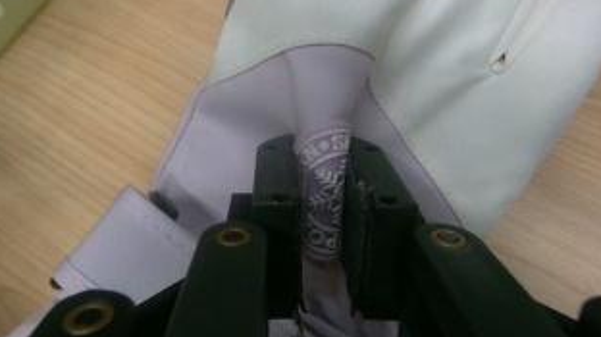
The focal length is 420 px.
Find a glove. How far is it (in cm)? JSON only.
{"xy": [420, 37], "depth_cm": 9.2}
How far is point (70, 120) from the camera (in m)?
0.211
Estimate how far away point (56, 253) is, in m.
0.187
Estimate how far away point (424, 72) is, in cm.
9.5
